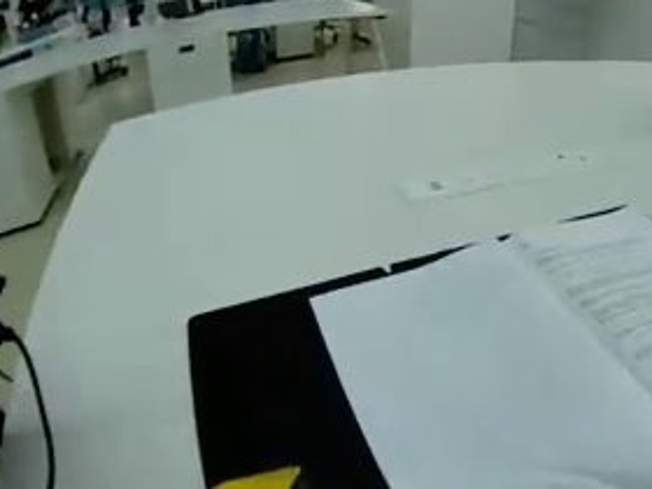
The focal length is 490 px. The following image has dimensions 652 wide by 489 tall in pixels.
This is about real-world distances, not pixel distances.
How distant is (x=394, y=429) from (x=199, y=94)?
87.17 inches

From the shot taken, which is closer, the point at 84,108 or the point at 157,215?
the point at 157,215

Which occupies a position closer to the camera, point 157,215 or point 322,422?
point 322,422

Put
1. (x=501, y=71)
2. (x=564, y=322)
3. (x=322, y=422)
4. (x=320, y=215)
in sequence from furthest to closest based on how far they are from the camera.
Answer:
(x=501, y=71) → (x=320, y=215) → (x=564, y=322) → (x=322, y=422)

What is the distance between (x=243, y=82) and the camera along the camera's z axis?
4283 mm

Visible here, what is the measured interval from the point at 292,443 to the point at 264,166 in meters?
0.445

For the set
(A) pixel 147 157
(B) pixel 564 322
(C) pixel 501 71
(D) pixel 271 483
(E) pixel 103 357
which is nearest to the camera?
(D) pixel 271 483

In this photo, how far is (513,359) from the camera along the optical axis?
12.79 inches

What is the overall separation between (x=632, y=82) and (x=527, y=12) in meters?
2.761

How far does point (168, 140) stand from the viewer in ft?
2.732

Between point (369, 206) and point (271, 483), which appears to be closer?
point (271, 483)

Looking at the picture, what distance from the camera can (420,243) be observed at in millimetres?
477

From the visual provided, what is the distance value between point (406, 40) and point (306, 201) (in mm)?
2516

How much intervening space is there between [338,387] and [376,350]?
0.143 ft

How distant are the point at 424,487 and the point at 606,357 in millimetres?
165

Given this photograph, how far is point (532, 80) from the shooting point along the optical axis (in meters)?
0.980

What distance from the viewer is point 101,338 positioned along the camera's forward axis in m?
0.415

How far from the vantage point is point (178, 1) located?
3.549 meters

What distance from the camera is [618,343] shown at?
31.2 cm

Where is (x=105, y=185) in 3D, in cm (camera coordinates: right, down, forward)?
(-35.0, -8.8, 70.8)

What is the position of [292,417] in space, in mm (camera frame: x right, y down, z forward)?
(-28, 115, 321)

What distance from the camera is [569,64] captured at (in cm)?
114.2

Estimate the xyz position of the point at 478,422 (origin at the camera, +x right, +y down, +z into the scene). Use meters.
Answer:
(0.092, 0.115, 0.288)
